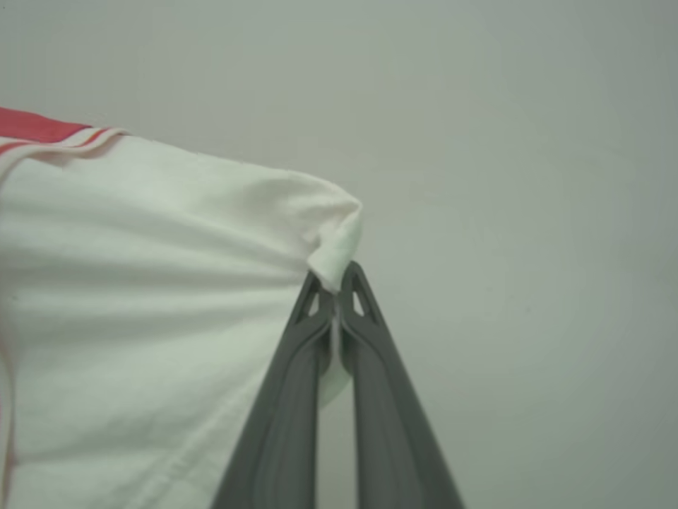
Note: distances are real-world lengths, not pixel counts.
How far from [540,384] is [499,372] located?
0.051m

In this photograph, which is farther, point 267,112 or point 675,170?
point 675,170

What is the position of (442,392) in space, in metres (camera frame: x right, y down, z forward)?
(0.111, 0.148, 0.374)

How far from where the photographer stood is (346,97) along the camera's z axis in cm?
29.9

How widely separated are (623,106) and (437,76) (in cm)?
18.8

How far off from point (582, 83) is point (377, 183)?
8.15 inches

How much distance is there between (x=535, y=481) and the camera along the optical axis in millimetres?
388

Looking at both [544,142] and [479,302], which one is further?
[479,302]

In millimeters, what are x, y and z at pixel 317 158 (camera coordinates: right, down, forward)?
(-19, -86, 308)

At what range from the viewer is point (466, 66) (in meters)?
0.296

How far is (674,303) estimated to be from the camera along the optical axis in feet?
1.183

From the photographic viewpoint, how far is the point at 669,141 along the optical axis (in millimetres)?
337

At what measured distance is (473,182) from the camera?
1.035 feet

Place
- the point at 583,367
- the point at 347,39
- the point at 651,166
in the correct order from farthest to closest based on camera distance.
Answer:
the point at 583,367, the point at 651,166, the point at 347,39

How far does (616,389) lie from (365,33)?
0.447 meters

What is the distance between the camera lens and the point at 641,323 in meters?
0.360

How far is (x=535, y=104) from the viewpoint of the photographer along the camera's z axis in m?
0.304

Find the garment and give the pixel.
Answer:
(150, 297)
